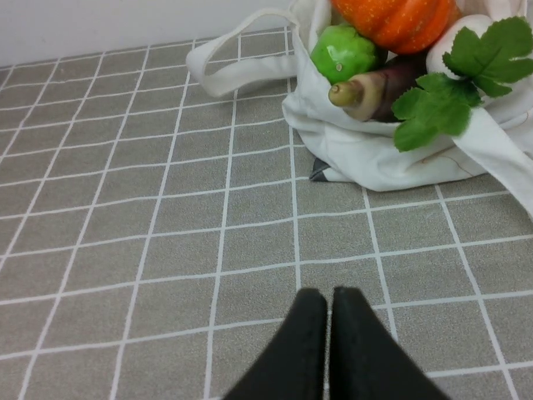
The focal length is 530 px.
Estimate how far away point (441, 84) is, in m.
0.295
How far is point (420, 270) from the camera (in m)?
0.287
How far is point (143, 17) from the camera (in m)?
0.505
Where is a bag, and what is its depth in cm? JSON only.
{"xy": [500, 148], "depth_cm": 26.5}
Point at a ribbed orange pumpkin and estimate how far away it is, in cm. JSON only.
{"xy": [401, 13], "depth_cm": 31.3}
